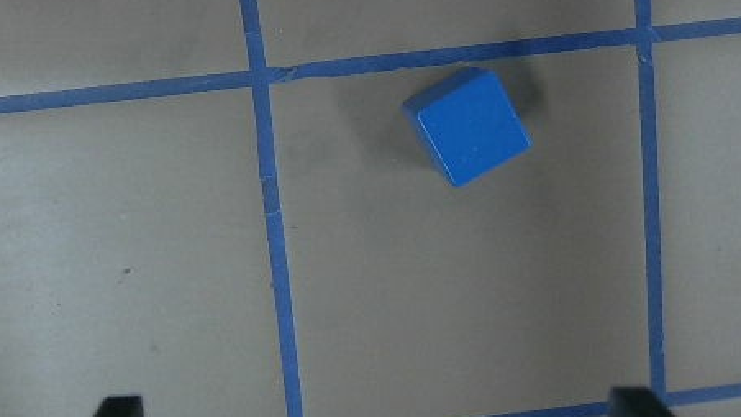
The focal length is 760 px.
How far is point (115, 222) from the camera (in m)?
0.46
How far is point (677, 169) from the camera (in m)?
0.48
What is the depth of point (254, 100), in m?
0.46
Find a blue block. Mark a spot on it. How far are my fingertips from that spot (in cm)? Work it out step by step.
Where the fingertips would meet: pixel (370, 407), depth ≈ 16.0 cm
Blue block: pixel (466, 123), depth ≈ 41.7 cm
Ahead = object depth − fingertip depth = 41.7 − 16.0 = 25.7 cm
Right of the fingertips ≈ 7.1 cm
Down from the fingertips ≈ -6.3 cm
Total distance = √(ahead² + right² + down²) = √(25.7² + 7.1² + (-6.3)²) = 27.4 cm
